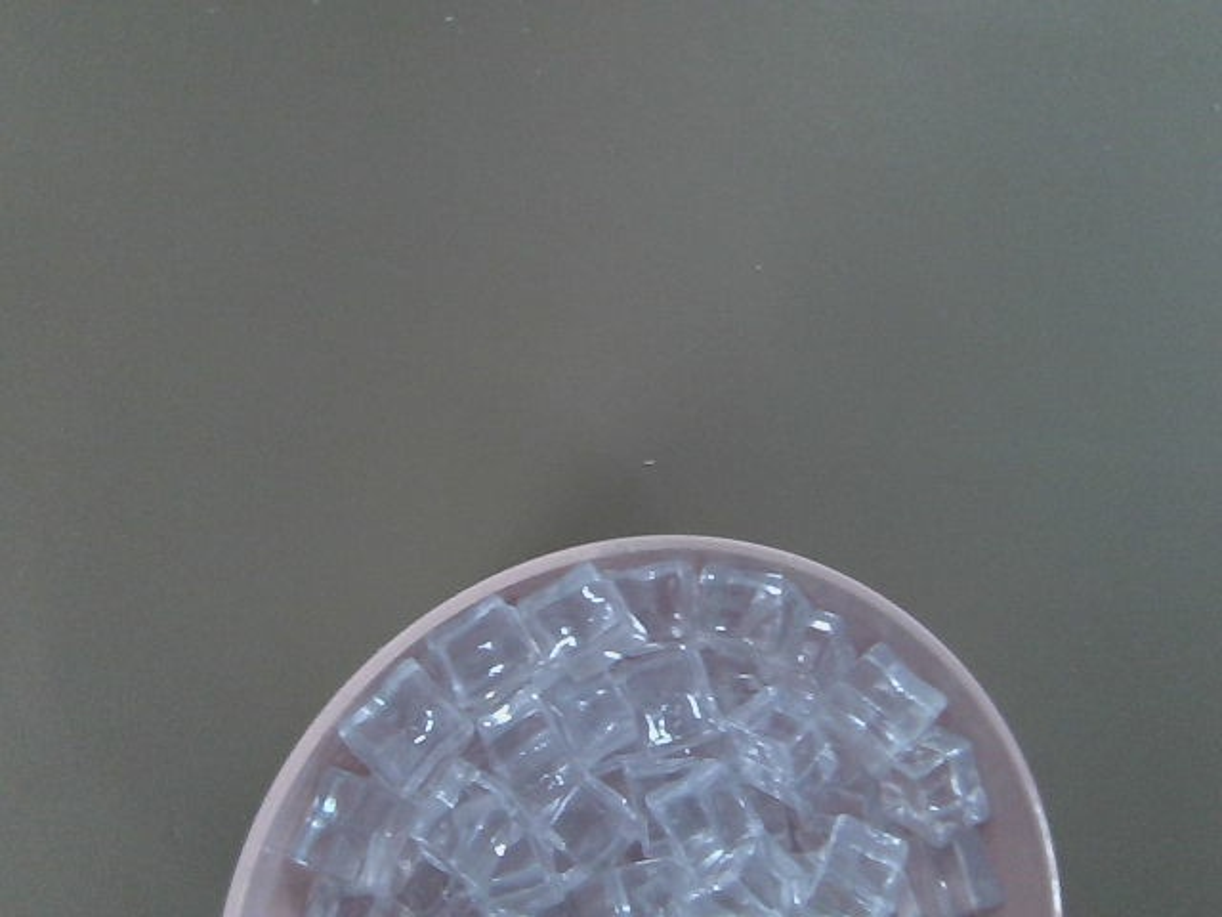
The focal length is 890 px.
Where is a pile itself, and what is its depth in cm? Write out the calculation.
Pixel: (663, 736)
Edge pixels: (342, 738), (963, 738)
Apparent size = 963 - 342 = 621 px
Actual size ≈ 15.2 cm
Distance from the camera = focal length × actual size / apparent size = 890 × 15.2 / 621 = 21.8 cm
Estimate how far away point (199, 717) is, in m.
0.270
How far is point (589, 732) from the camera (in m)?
0.228
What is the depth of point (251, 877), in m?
0.194
